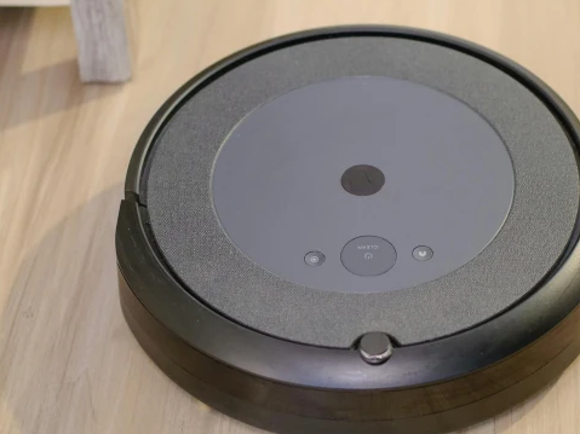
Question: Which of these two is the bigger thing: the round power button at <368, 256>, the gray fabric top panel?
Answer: The gray fabric top panel.

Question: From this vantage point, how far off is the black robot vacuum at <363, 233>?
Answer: ~1208 millimetres.

